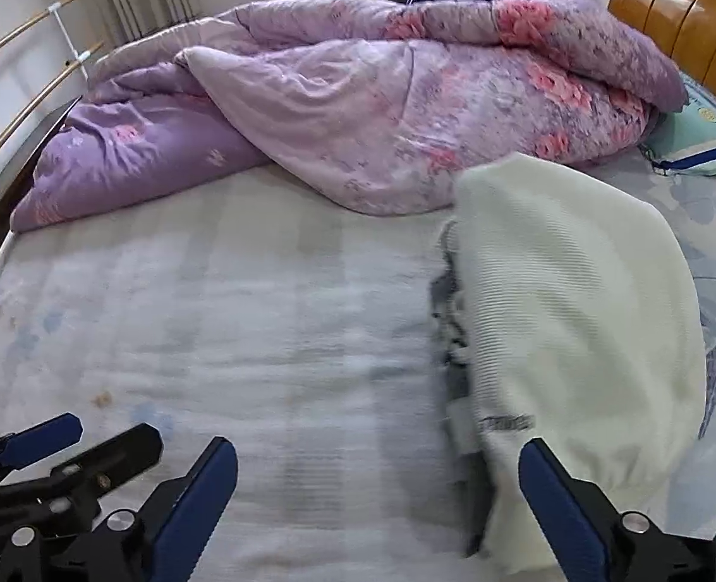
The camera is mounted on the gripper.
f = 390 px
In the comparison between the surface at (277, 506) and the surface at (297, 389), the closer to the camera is the surface at (277, 506).
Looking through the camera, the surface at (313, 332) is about 500 millimeters away.
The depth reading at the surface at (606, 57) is 488 millimeters.
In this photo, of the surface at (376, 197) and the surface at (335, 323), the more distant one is the surface at (376, 197).
